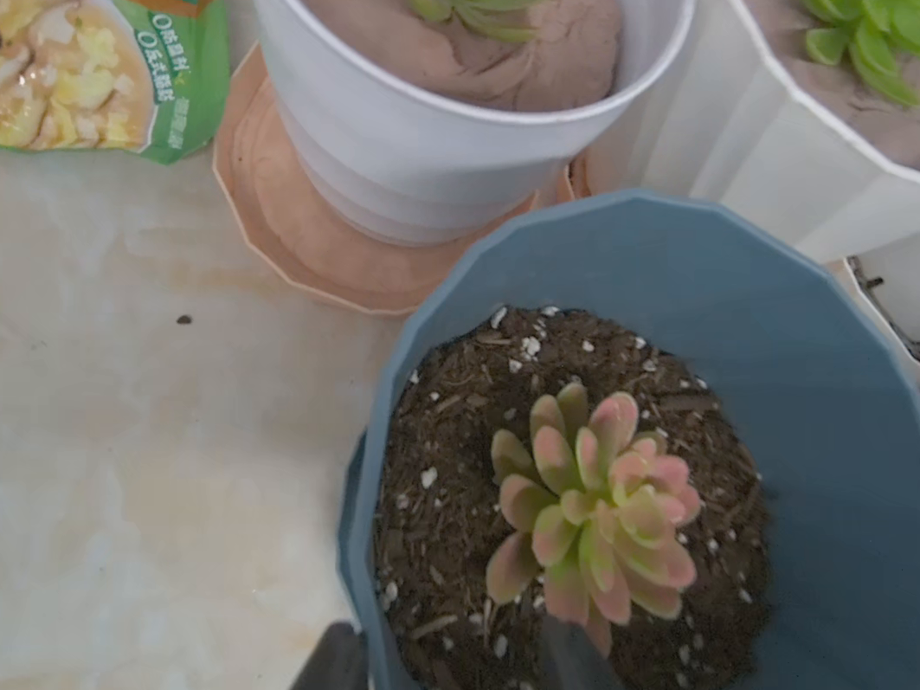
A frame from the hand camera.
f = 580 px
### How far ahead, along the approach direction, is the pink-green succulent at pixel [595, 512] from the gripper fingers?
~0.050 meters

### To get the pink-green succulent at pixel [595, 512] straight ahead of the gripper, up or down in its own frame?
down

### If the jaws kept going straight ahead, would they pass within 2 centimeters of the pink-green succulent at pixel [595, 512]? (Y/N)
N

